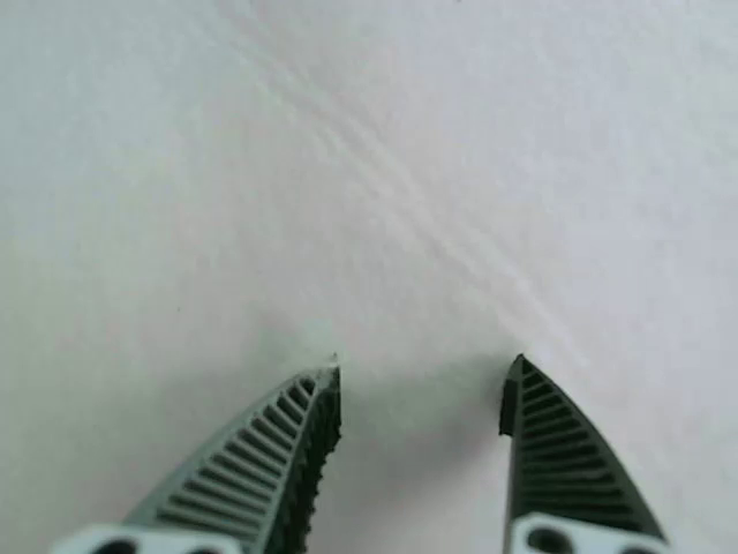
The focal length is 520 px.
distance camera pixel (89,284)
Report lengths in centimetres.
14.1
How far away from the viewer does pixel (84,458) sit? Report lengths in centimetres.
14.1
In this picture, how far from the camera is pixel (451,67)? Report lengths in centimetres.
13.5
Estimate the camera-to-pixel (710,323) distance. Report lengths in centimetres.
12.7
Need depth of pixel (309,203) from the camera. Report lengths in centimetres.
13.7
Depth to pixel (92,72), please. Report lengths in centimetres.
14.2
